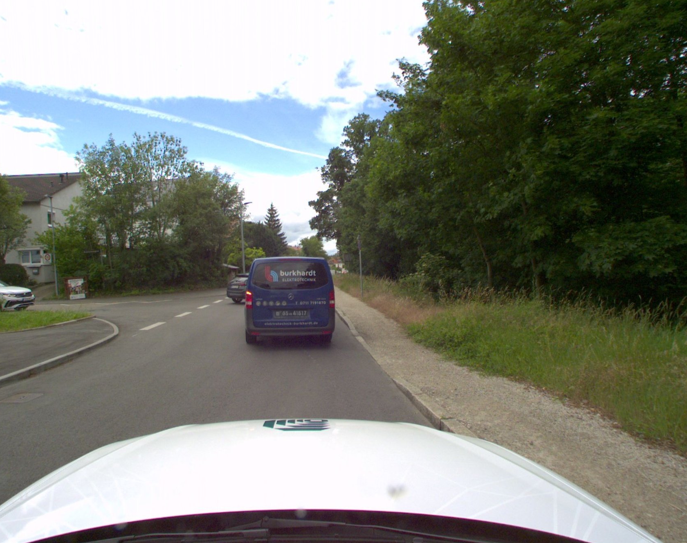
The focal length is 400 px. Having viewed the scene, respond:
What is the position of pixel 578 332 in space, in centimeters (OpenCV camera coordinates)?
(347, 90, 655)

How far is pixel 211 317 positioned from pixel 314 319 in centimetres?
627

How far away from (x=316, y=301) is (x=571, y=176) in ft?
23.7

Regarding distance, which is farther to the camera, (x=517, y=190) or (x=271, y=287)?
(x=517, y=190)

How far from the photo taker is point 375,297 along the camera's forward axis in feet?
50.6

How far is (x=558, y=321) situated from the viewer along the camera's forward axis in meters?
7.07

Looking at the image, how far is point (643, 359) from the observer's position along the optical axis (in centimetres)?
456

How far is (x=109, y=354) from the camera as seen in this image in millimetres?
6990

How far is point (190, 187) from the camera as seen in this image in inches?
1045

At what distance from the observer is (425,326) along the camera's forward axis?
782 cm

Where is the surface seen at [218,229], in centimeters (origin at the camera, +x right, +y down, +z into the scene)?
(-982, -318, 2967)

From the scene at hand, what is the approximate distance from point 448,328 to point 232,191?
98.7 ft

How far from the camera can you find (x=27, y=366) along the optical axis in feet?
18.7

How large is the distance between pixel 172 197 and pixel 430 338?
25.0 meters

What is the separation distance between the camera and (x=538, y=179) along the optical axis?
31.9 ft

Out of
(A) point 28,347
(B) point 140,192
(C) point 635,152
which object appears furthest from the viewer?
(B) point 140,192

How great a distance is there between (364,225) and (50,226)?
74.8 ft

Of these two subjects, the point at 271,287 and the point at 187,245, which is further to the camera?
the point at 187,245

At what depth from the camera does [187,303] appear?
18504 mm

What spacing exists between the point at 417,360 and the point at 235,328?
535 centimetres

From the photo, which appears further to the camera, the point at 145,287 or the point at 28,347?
the point at 145,287

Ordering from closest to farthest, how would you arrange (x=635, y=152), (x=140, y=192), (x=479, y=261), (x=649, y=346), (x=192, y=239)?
(x=649, y=346), (x=635, y=152), (x=479, y=261), (x=140, y=192), (x=192, y=239)

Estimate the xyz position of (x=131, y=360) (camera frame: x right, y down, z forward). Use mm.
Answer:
(-3739, 1547, 6521)
